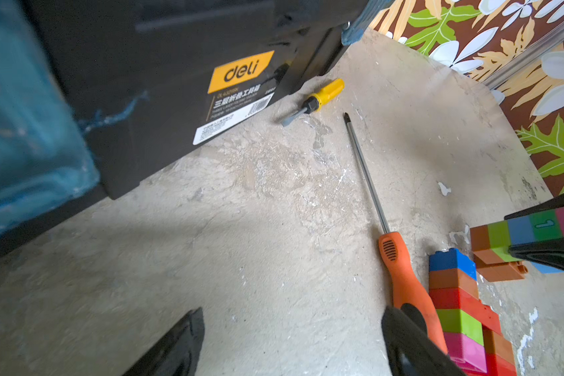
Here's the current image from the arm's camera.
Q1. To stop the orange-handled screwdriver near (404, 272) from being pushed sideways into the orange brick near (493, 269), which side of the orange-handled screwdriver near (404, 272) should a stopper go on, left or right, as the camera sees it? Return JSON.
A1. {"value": "right"}

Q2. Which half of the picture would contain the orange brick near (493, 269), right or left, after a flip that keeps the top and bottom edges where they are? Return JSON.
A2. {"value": "left"}

